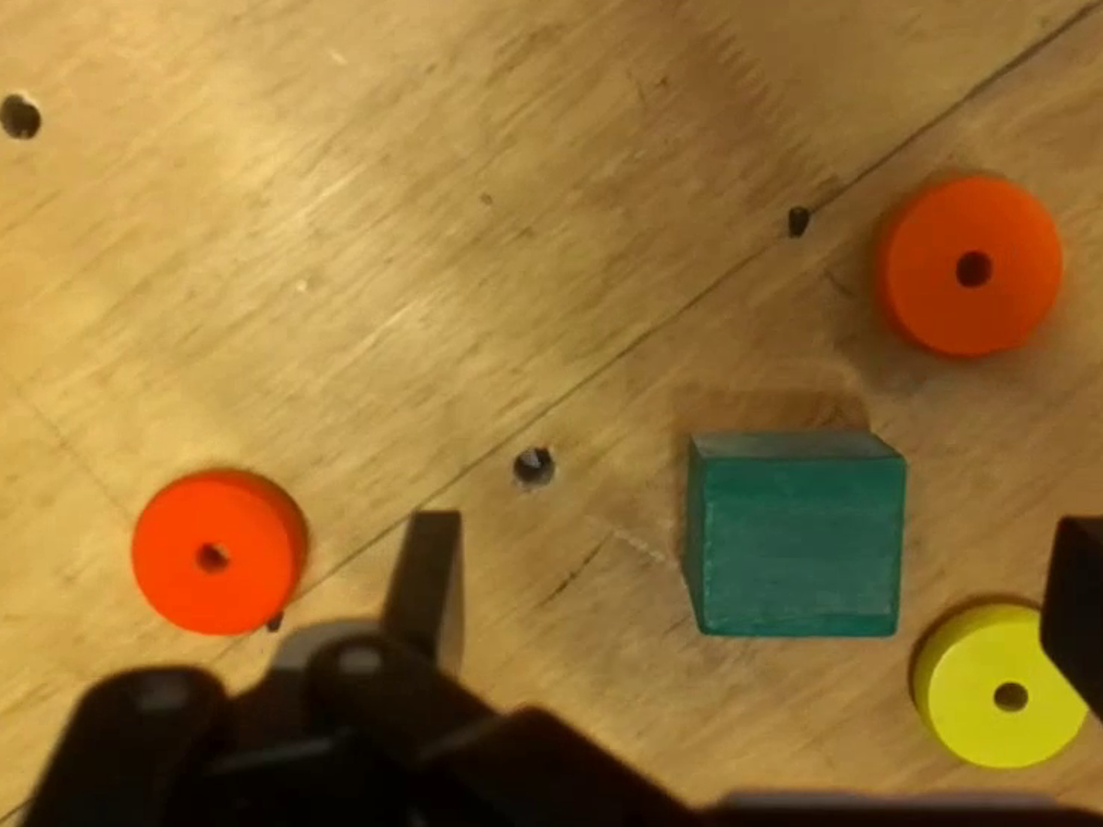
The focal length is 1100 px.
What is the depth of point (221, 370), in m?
0.24
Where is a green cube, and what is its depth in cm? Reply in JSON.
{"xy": [792, 527], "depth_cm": 21.6}
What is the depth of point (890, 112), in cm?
22.7
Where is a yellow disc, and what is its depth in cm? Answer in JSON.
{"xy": [999, 703], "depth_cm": 24.5}
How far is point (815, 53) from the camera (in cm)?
22.5
